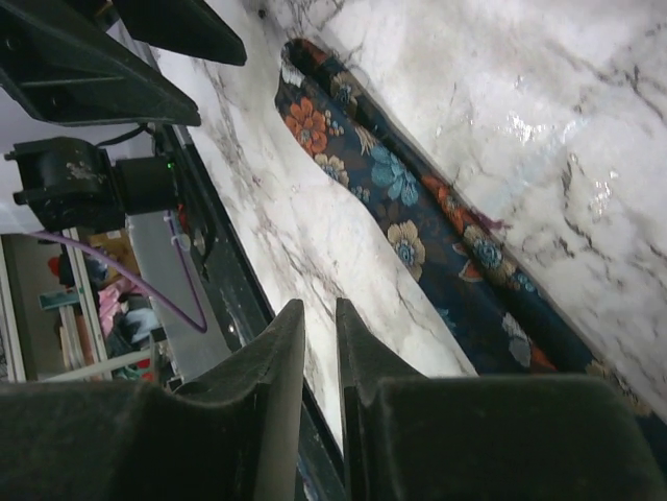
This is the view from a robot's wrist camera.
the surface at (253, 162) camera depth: 0.31 m.
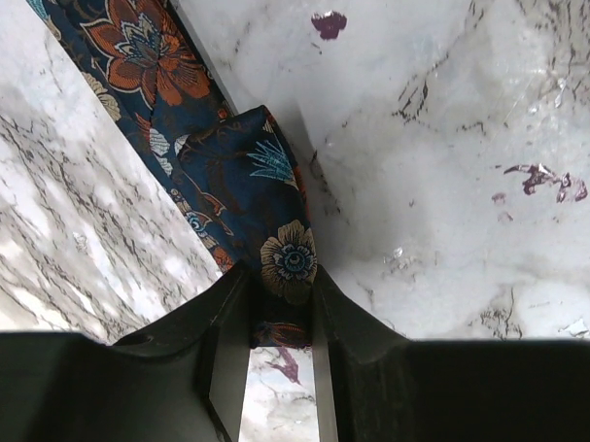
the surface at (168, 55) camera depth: 0.12 m.
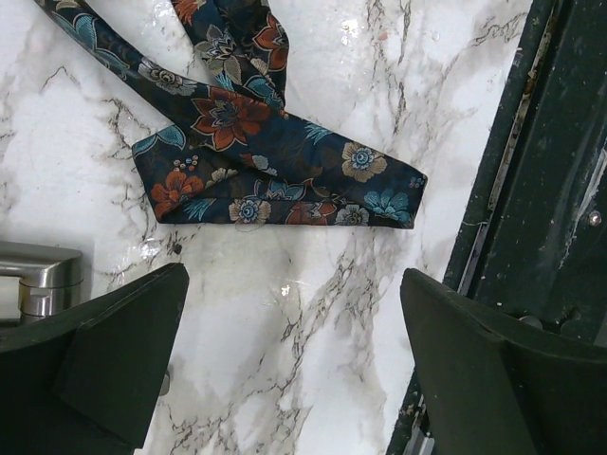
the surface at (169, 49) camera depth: 0.19 m.
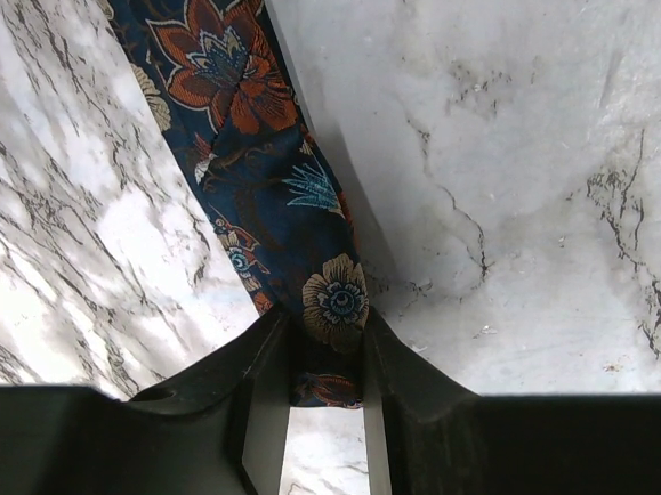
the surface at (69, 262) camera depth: 0.17 m.
